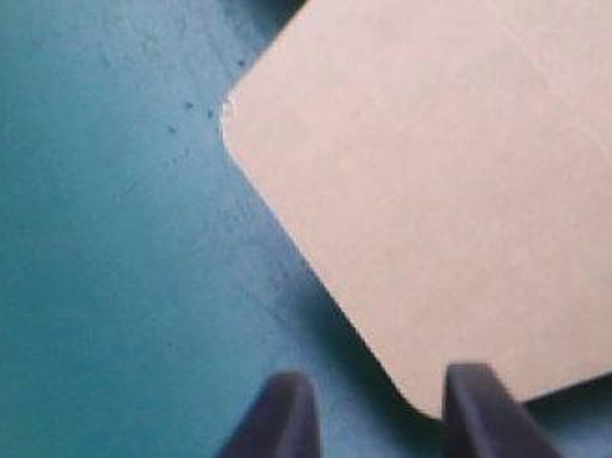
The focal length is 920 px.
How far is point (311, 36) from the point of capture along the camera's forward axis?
29.3cm

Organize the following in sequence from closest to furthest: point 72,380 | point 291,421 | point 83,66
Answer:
point 291,421 → point 72,380 → point 83,66

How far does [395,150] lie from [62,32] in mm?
202

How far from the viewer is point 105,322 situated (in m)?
0.350

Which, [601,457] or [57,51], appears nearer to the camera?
[601,457]

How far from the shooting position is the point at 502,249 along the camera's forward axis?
271 mm

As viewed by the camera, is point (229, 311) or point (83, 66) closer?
point (229, 311)

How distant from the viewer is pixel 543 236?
0.270 meters

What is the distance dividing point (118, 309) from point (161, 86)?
102 millimetres

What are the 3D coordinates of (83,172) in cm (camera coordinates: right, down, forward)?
(-9.0, -2.3, 38.3)

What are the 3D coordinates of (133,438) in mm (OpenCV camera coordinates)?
(-59, 72, 328)

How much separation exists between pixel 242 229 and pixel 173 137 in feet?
0.177

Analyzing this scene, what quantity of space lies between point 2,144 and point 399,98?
189 mm

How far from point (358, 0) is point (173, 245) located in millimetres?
125

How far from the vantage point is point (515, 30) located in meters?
0.283

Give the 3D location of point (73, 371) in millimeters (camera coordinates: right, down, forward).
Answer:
(-83, 51, 343)

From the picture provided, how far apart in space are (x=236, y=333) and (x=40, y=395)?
0.236 ft

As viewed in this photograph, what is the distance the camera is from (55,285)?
36.0 cm

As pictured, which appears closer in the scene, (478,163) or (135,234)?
(478,163)

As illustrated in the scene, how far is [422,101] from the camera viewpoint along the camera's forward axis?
28.3 centimetres

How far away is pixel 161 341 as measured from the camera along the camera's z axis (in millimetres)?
344

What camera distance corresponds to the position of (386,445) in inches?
12.42

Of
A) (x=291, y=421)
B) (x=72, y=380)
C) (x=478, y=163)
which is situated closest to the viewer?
(x=291, y=421)
